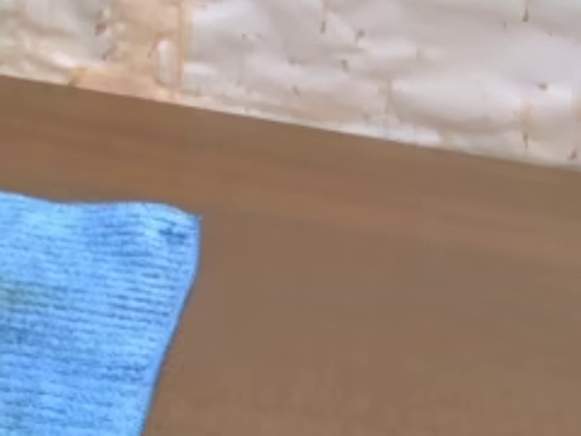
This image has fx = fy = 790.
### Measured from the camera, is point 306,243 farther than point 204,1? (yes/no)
No

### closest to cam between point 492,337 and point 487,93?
Point 492,337

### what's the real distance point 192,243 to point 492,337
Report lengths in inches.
Around 6.7 inches

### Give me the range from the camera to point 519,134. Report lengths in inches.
Around 24.9 inches

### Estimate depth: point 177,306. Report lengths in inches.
Around 15.6 inches

